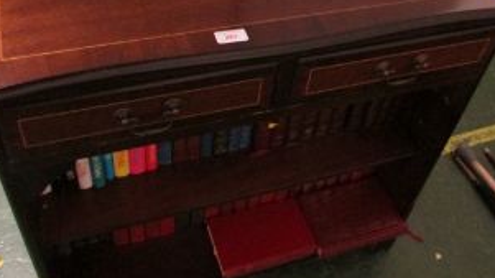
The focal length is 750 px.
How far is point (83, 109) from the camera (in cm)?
91.3
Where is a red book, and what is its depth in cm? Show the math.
Location: (260, 237)
Endpoints: (214, 247), (308, 229)
Apparent span = √((308 − 214)² + (247 − 229)²) = 96 px
Real span ≈ 17.3 cm
Distance from the camera = focal length × real span / apparent span = 750 × 17.3 / 96 = 135.2 cm
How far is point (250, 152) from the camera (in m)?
1.252
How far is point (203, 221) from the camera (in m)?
1.385
